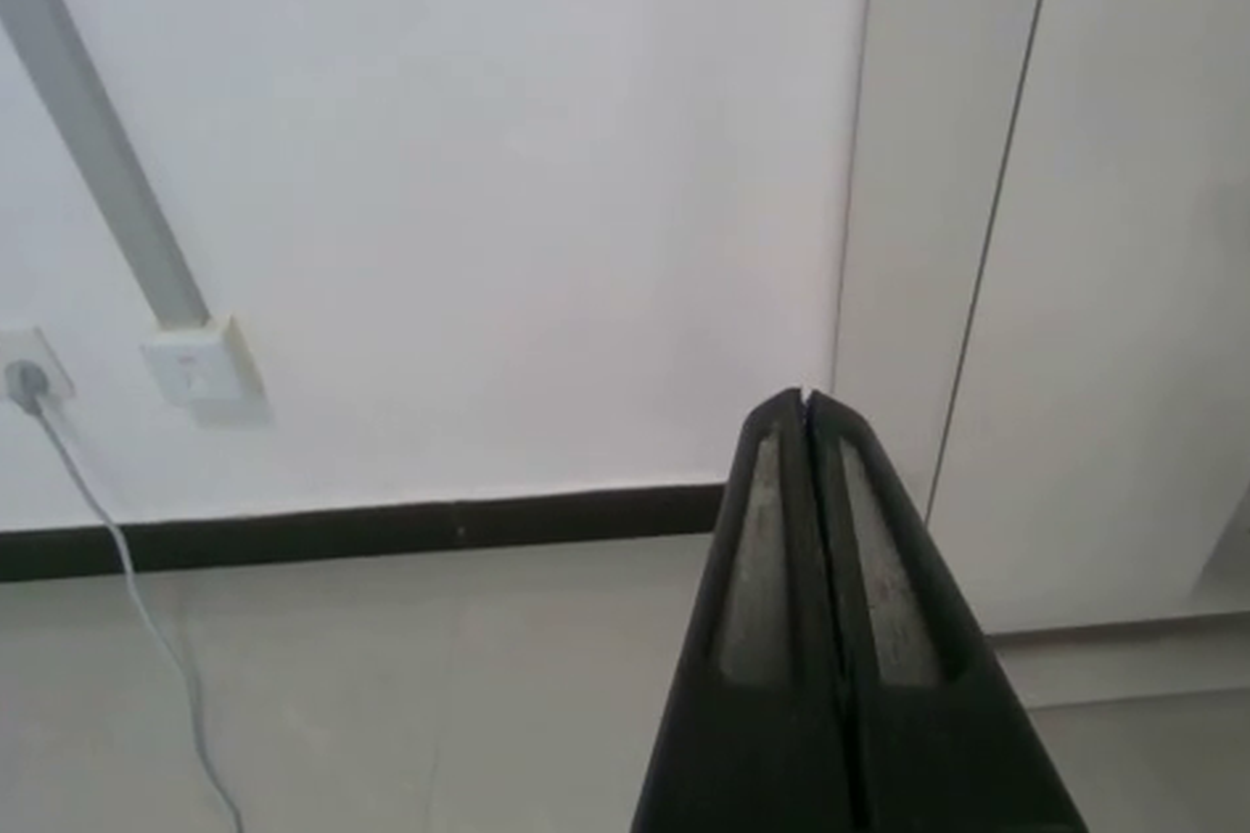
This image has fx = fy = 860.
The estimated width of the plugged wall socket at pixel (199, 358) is 8.1 cm.
